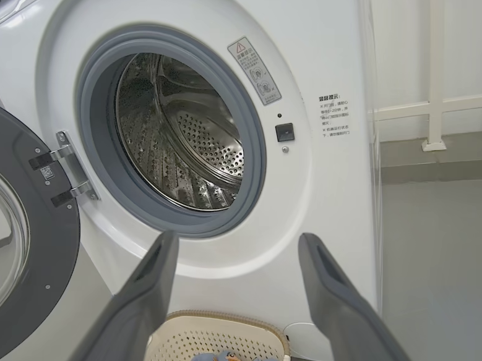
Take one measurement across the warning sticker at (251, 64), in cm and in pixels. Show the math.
Real size ≈ 8.0 cm
Edge pixels: (236, 41), (275, 101)
Size in pixels = sqrt((275 - 236)^2 + (101 - 41)^2) = 72 px
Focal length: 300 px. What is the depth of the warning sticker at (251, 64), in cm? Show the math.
Depth = focal length * real size / size in pixels = 300 * 8.0 / 72 = 33.3 cm
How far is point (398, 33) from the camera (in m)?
0.912
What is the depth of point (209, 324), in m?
0.578
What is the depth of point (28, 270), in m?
0.496
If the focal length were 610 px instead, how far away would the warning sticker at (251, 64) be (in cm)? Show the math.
Depth = focal length * real size / size in pixels = 610 * 8.0 / 72 = 67.8 cm
